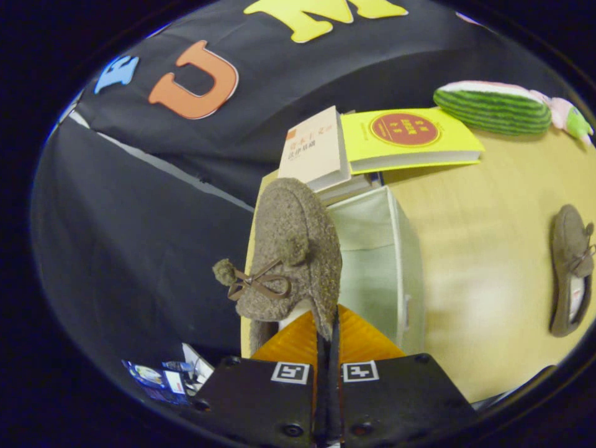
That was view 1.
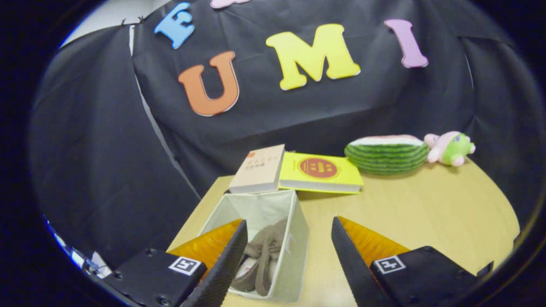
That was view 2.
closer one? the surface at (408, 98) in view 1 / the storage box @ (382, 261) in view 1 the storage box @ (382, 261) in view 1
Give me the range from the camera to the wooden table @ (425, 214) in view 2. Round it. 32 centimetres
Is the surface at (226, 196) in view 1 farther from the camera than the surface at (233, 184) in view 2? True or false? true
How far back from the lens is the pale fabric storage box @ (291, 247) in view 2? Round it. 28 centimetres
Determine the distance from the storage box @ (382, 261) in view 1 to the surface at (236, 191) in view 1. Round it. 81 centimetres
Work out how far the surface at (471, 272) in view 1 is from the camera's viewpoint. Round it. 22 centimetres
